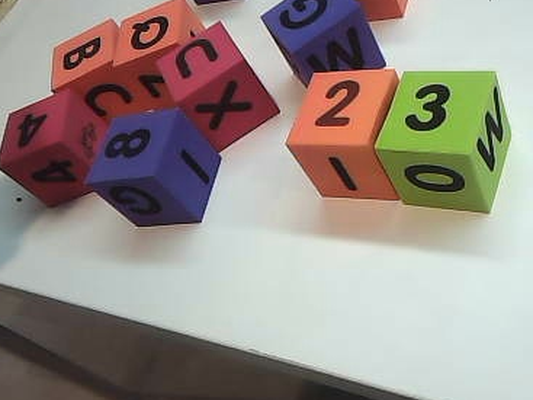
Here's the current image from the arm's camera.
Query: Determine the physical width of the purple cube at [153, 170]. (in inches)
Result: 2.6 in
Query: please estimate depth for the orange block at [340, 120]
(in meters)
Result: 0.340 m
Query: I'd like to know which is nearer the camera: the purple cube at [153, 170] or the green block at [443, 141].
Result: the green block
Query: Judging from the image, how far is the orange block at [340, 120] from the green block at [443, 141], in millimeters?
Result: 60 mm
